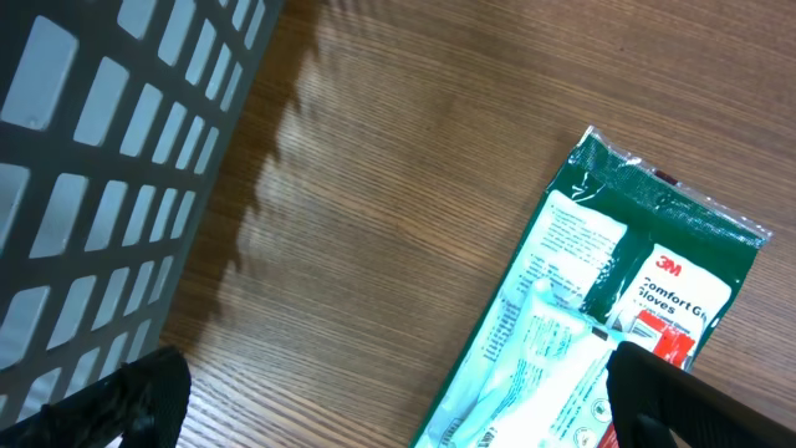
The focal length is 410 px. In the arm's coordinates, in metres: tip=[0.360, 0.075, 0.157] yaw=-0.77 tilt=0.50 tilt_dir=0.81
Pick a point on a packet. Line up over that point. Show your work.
Packet: at (639, 250)
Spot straight below the gripper: (398, 287)
Error right in the image: about 0.152 m
Error up in the image: about 0.025 m
Image right, in the arm's axes = (cos(yaw), sin(yaw)) = (cos(-0.77), sin(-0.77)) = (0.718, -0.696)
Image up, in the arm's axes = (-sin(yaw), cos(yaw)) = (0.696, 0.718)
Move = error right * image right + error up * image up = 0.152 * (0.718, -0.696) + 0.025 * (0.696, 0.718) = (0.127, -0.088) m
Goal = tip + move = (0.360, 0.075) + (0.127, -0.088) = (0.487, -0.013) m
Length of the move = sqrt(0.127^2 + (-0.088)^2) = 0.155 m
Lined up before the move (within 0.02 m)? 0.155 >= 0.02, so no
